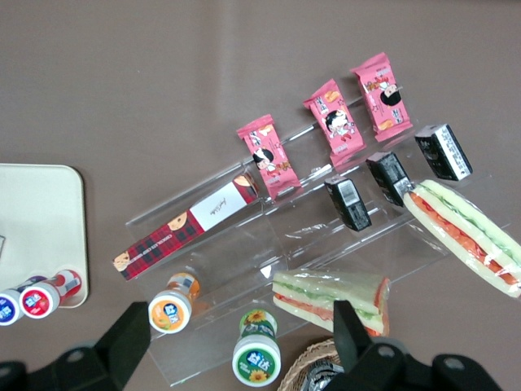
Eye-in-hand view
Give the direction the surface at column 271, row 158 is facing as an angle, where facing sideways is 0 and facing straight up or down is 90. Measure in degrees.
88°
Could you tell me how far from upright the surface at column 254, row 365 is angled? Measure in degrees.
87°
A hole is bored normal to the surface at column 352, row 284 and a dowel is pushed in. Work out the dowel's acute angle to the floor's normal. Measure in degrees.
88°
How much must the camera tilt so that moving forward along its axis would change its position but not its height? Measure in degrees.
83°
